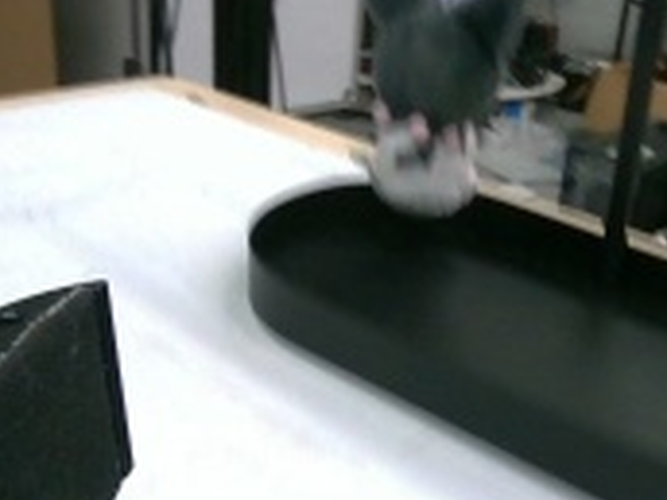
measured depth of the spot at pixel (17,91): 83 inches
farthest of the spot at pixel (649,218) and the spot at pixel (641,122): The spot at pixel (649,218)
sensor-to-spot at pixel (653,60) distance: 14 inches
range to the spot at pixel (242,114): 29 inches
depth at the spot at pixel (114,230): 18 inches
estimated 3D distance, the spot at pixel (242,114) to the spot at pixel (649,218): 46 inches
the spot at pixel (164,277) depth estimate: 16 inches
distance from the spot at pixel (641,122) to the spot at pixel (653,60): 1 inch
